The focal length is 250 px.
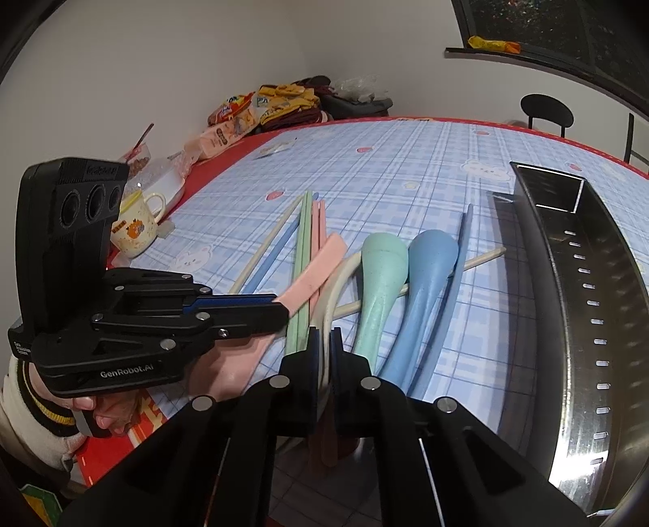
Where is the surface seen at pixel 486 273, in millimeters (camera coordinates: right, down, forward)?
(115, 2, 149)

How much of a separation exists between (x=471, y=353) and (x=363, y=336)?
0.07 m

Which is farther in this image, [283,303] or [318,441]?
[283,303]

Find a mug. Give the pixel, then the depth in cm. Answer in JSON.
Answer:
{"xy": [136, 227], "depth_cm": 30.7}

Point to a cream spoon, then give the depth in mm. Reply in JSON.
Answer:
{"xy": [337, 284], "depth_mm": 151}

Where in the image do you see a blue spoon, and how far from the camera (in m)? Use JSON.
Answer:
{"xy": [426, 280], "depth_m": 0.147}

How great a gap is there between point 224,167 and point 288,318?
506 mm

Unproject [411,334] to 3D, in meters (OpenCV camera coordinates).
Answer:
(0.049, 0.036, 0.130)

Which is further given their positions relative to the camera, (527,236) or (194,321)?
(527,236)

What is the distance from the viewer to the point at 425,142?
331mm

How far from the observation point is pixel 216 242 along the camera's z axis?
27.6cm

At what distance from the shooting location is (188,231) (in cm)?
32.7

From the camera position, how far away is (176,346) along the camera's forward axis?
0.291 feet

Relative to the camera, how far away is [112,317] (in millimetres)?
87

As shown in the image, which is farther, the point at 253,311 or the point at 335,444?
the point at 253,311

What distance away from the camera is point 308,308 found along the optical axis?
15.6cm

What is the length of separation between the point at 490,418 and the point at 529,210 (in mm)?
139

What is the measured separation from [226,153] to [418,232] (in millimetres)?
644

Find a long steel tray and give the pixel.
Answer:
(600, 308)

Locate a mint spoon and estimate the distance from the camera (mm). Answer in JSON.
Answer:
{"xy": [381, 276], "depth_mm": 151}

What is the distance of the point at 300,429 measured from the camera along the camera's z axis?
6.6cm

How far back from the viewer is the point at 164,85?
1.734 feet
